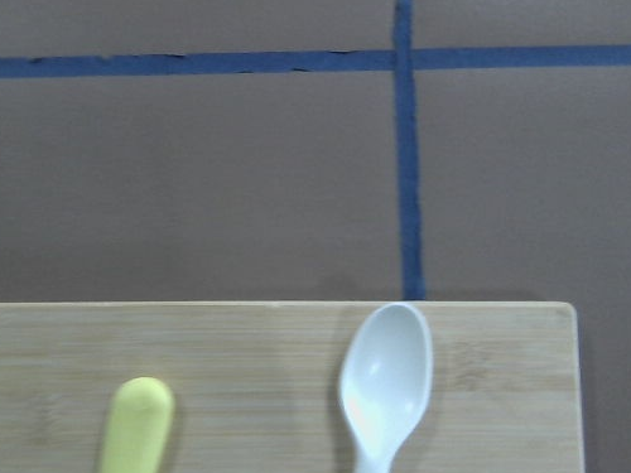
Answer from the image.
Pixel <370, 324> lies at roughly 23 centimeters from the camera.
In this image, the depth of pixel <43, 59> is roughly 26 centimeters.
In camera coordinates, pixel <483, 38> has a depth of 28 centimeters.
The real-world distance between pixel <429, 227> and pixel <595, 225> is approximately 7 centimeters.
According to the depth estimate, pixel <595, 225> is 27 centimeters from the camera.
